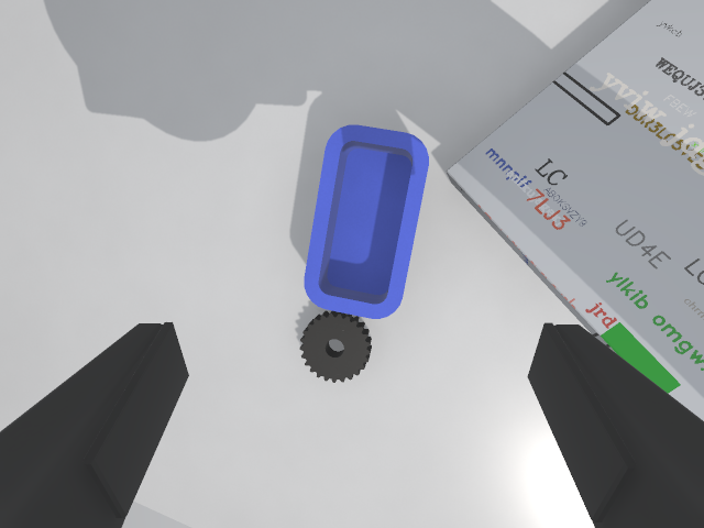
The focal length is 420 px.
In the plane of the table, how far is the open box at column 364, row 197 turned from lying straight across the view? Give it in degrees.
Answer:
Approx. 80 degrees
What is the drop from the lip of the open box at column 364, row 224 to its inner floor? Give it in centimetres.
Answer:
Approx. 2 cm
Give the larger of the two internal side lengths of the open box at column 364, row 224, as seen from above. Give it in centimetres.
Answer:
Approx. 6 cm
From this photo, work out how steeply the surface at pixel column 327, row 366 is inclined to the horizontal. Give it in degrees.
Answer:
Approx. 0 degrees
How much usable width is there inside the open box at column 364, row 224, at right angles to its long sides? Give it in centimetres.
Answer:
Approx. 3 cm
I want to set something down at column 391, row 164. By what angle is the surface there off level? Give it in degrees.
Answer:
Approx. 0 degrees
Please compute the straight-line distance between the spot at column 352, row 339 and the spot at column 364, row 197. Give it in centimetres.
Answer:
Approx. 6 cm
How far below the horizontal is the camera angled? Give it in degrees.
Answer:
Approx. 80 degrees
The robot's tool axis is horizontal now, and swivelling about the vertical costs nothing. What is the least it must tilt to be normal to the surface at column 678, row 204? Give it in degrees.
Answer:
Approx. 65 degrees
